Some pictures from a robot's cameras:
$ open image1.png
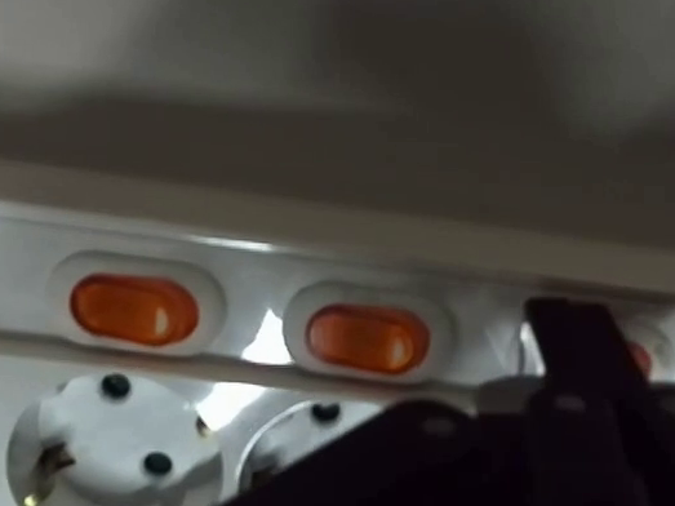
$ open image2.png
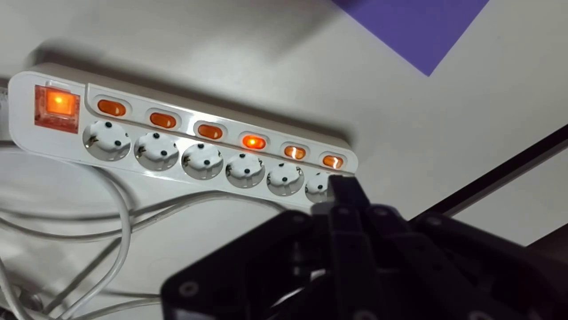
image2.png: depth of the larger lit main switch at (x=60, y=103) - 10.6 inches
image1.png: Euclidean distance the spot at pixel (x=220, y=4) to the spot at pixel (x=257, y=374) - 2.9 inches
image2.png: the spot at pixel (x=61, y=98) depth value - 10.5 inches
